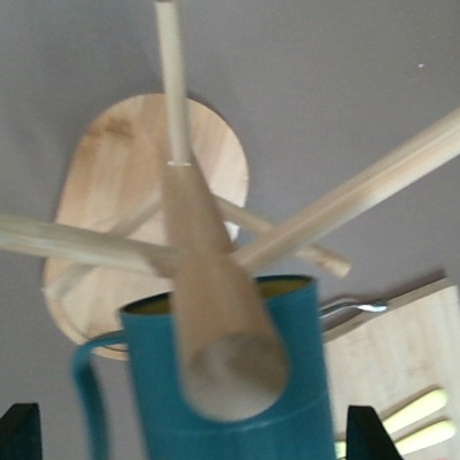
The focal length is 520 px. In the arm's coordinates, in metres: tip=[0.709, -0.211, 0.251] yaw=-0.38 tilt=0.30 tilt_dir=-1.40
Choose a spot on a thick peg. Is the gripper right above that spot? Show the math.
Thick peg: at (223, 340)
Spot straight below the gripper: (193, 435)
Error right in the image ~ 0.006 m
Error up in the image ~ 0.056 m
Image right, in the arm's axes = (cos(yaw), sin(yaw)) = (cos(-0.38), sin(-0.38)) = (0.929, -0.371)
Image up, in the arm's axes = (-sin(yaw), cos(yaw)) = (0.371, 0.929)
Move = error right * image right + error up * image up = 0.006 * (0.929, -0.371) + 0.056 * (0.371, 0.929) = (0.026, 0.050) m
Target = tip + move = (0.709, -0.211) + (0.026, 0.050) = (0.735, -0.161) m
Length of the move = sqrt(0.026**2 + 0.050**2) = 0.056 m
Lined up (within 0.02 m)? 0.056 >= 0.02, so no
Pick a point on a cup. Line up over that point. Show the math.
Cup: at (234, 448)
Spot straight below the gripper: (193, 435)
Error right in the image ~ 0.009 m
Error up in the image ~ 0.016 m (as if seen from straight overhead; perspective puts the point's pixel below the landing spot)
Image right, in the arm's axes = (cos(yaw), sin(yaw)) = (cos(-0.38), sin(-0.38)) = (0.929, -0.371)
Image up, in the arm's axes = (-sin(yaw), cos(yaw)) = (0.371, 0.929)
Move = error right * image right + error up * image up = 0.009 * (0.929, -0.371) + 0.016 * (0.371, 0.929) = (0.014, 0.012) m
Target = tip + move = (0.709, -0.211) + (0.014, 0.012) = (0.723, -0.199) m
Length of the move = sqrt(0.014**2 + 0.012**2) = 0.018 m
Lined up already (within 0.02 m)? 0.018 < 0.02, so yes
